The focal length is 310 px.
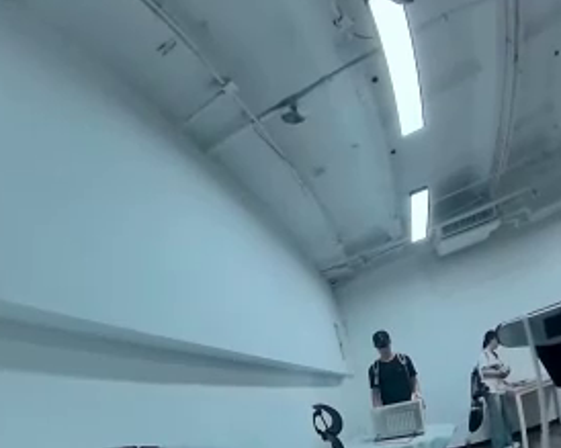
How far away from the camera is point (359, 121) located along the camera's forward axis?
345.0cm

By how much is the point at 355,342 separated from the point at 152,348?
4940mm

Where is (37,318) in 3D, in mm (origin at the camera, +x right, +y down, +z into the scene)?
(-665, 250, 658)

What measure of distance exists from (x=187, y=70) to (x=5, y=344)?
197.3 cm

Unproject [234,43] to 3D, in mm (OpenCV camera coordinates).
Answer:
(-236, -1290, 2203)

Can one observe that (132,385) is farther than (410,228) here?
No

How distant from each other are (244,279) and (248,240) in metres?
0.496

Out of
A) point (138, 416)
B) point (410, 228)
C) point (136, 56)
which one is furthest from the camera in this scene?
point (410, 228)

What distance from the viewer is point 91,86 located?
1.417 meters

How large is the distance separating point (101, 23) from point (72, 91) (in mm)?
586

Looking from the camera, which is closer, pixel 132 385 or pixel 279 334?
pixel 132 385

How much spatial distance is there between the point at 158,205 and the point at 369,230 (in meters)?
4.418

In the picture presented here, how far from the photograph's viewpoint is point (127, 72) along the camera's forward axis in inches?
71.56

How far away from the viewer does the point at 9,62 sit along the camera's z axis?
92.3 cm

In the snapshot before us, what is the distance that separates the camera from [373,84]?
313.6 cm

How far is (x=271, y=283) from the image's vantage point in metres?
2.668

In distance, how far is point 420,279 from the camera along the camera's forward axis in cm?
577.9

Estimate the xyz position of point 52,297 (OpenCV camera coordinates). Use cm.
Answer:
(-61.2, 18.7, 67.4)

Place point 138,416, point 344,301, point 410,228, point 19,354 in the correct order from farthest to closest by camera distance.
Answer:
1. point 344,301
2. point 410,228
3. point 138,416
4. point 19,354

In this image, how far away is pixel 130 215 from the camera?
1.216m

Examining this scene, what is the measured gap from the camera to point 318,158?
3.655 meters

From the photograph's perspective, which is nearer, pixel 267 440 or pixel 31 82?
pixel 31 82

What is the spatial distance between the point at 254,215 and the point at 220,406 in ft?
6.179
